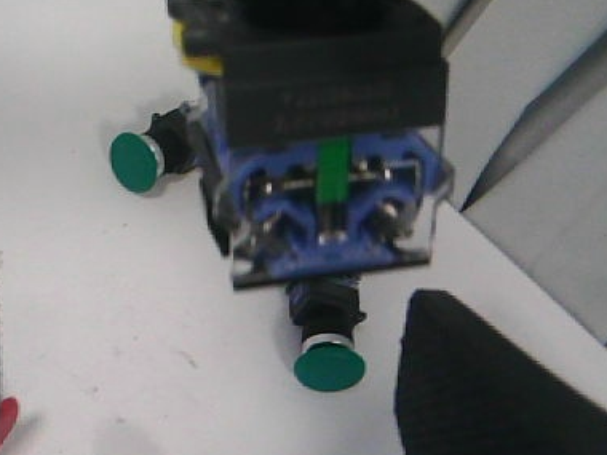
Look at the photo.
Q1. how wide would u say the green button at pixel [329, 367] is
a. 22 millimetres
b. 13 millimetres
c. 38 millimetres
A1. c.

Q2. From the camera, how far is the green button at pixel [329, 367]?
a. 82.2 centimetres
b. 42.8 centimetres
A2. b.

